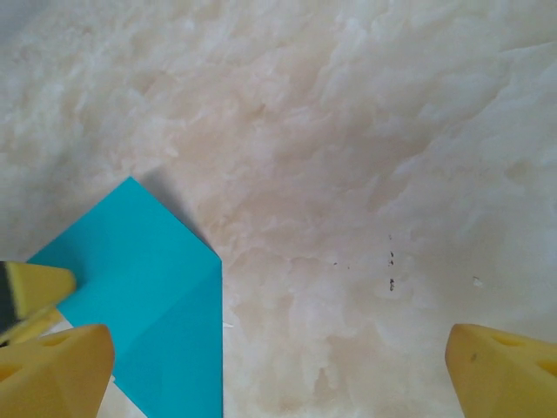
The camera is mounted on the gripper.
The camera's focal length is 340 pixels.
### I'm trying to tell which is farther from the camera, the point at (121, 16) or the point at (170, 262). Use a full sentence.
Ranking the point at (121, 16) and the point at (170, 262) by depth, the farther comes out as the point at (121, 16).

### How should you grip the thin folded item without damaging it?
Pinch an edge gently, without creasing it.

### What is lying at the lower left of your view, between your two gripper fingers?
It looks like a folded piece of teal paper.

### From the camera, how far is the point at (48, 372)? Roughly is fine. Use a full sentence.
The camera is separated from the point at (48, 372) by 7 cm.

### the depth at the teal paper at (148, 287)? Roughly is fine. Use a full sentence.
From where the picture was taken, the teal paper at (148, 287) is about 23 cm away.

### Estimate, in the real 3D scene, the distance from the teal paper at (148, 287) to the point at (379, 300). Roughly is fine. Use a full sentence.
Between the teal paper at (148, 287) and the point at (379, 300), the distance is 15 cm.

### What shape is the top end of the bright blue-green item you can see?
It comes to a sharp, pointed corner with straight edges.

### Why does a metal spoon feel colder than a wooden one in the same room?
Metal conducts heat away from your hand faster than wood does.

